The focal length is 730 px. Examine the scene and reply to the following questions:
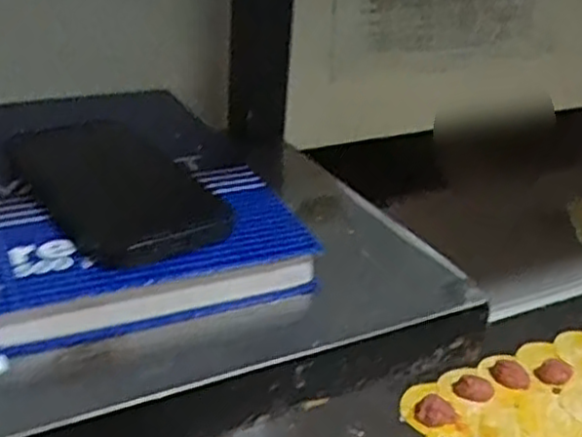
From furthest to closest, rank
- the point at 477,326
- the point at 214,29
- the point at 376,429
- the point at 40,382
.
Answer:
the point at 376,429, the point at 214,29, the point at 477,326, the point at 40,382

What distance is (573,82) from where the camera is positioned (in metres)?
1.149

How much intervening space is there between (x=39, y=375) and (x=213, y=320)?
8.8 centimetres

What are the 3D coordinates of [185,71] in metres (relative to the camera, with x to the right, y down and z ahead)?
(-0.089, -0.124, 0.621)

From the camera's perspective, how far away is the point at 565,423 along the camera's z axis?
75.1 centimetres

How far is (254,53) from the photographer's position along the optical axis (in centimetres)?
58.9

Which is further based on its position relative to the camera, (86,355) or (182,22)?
(182,22)

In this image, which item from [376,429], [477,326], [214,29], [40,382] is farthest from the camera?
[376,429]

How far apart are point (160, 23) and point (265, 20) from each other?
3.85 inches

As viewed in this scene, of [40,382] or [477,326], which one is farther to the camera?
[477,326]

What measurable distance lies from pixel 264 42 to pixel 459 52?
27.9 centimetres

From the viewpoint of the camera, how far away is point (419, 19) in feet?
2.362

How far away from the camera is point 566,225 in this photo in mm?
1077

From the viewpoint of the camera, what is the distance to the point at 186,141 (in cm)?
52.5

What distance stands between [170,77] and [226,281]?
0.928 feet

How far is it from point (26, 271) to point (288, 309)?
13.5cm

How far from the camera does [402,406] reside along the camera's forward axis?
0.751 metres

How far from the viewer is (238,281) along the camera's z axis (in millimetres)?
400

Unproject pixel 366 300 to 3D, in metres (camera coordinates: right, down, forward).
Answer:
(0.043, 0.047, 0.414)

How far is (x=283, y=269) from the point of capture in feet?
1.322

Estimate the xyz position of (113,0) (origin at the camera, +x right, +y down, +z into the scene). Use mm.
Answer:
(-149, -183, 615)

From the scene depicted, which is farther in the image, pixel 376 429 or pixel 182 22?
pixel 376 429

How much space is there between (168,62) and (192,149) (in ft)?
0.475
